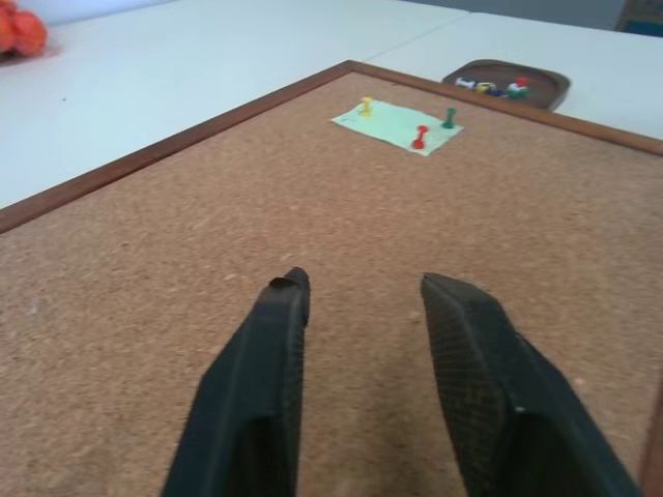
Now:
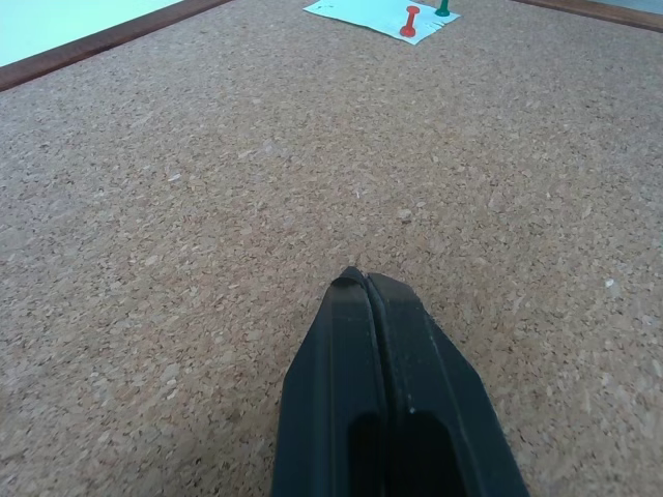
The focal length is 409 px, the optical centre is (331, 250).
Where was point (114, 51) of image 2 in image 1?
[175, 157]
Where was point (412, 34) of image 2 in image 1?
[422, 147]
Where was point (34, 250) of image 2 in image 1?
[123, 336]
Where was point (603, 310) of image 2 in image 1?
hidden
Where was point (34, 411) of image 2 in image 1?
[132, 472]
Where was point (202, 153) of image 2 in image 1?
[251, 255]
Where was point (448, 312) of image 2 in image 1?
hidden
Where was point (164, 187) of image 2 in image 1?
[221, 285]
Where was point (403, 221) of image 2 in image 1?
[413, 321]
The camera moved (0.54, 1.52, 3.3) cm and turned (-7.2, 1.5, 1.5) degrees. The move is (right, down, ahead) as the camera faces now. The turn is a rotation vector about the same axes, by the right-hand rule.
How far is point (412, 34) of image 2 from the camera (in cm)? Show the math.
In image 1: (422, 147)
Lens distortion: small
Corrected for the turn = (422, 147) rotated by (7.2, -1.5, -1.5) degrees = (411, 89)
Shift in y = 89 - 34 = 55 px
Pixels from centre = 89 - 250 = -161 px
Depth = (focal length * move down - pixels from centre * move ahead) / shift = (409 * 1.52 - (-161) * 3.3) / 55 = (621.68 - (-531.3)) / 55 = 1152.98 / 55 = 21.0 cm
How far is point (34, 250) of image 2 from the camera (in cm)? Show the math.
In image 1: (123, 336)
Lens distortion: small
Corrected for the turn = (123, 336) rotated by (7.2, -1.5, -1.5) degrees = (115, 290)
Shift in x = 115 - 34 = 81 px
Pixels from centre = 115 - 331 = -216 px
Depth = (focal length * move right - pixels from centre * move ahead) / shift = (409 * 0.54 - (-216) * 3.3) / 81 = (220.86 - (-712.8)) / 81 = 933.66 / 81 = 11.5 cm
